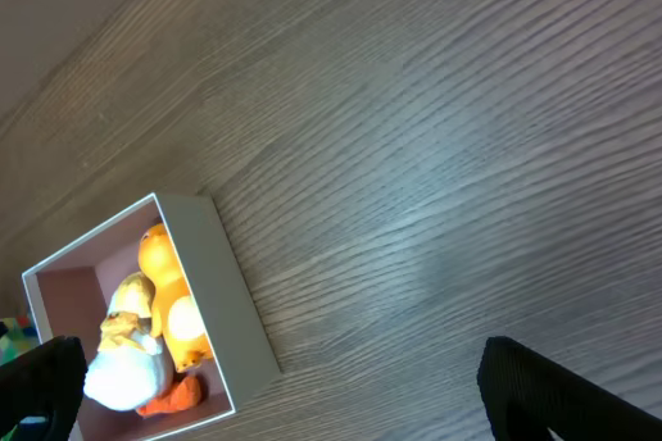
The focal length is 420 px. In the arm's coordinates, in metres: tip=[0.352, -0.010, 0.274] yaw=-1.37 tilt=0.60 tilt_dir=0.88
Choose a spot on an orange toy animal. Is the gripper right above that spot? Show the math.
Orange toy animal: pixel (175, 313)
Going straight down, the gripper lands at: (407, 258)
Gap right in the picture ≈ -0.192 m
Gap up in the picture ≈ -0.052 m
Picture right, in the arm's axes = (cos(yaw), sin(yaw)) = (cos(-1.37), sin(-1.37)) = (0.199, -0.980)
Picture up, in the arm's axes = (-sin(yaw), cos(yaw)) = (0.980, 0.199)
Move = gap right * picture right + gap up * picture up = -0.192 * (0.199, -0.980) + (-0.052) * (0.980, 0.199) = (-0.089, 0.178) m
New position = tip + move = (0.352, -0.010) + (-0.089, 0.178) = (0.263, 0.168) m
Length of the move = sqrt((-0.089)^2 + 0.178^2) = 0.199 m
Lined up (within 0.02 m)? 0.199 >= 0.02, so no
